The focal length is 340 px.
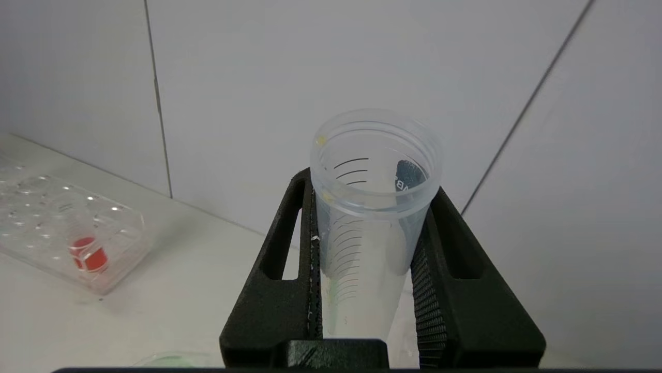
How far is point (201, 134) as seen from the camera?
0.445 meters

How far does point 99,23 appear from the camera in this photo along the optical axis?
1.310ft

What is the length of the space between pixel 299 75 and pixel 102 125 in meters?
0.343

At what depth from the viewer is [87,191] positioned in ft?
1.682

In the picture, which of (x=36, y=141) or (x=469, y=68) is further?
(x=36, y=141)

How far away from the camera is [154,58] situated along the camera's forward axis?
0.403 metres

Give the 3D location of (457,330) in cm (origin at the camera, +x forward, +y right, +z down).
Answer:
(9.2, 3.4, 3.8)

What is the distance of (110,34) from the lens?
403 mm

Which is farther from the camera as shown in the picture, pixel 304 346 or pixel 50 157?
pixel 50 157

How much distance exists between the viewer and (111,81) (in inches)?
17.53

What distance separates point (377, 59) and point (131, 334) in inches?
15.30

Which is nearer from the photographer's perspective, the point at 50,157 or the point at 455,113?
the point at 455,113

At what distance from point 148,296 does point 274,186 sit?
20.3 cm

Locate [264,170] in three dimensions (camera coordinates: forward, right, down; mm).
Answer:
(442, -91, -27)

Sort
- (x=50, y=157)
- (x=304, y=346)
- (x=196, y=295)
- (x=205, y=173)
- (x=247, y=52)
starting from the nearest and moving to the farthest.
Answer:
(x=304, y=346)
(x=247, y=52)
(x=196, y=295)
(x=205, y=173)
(x=50, y=157)

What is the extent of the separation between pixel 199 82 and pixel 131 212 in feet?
0.763

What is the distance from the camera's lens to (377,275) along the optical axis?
141 millimetres

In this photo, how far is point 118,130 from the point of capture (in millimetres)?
494

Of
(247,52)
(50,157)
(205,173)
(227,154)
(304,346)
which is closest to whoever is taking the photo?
(304,346)

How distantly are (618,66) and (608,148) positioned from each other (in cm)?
7.3

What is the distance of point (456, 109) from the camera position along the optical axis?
0.319m

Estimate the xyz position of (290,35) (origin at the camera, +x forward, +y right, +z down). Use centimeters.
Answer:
(33.3, -4.3, -15.4)

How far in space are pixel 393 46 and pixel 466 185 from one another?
16.2 centimetres
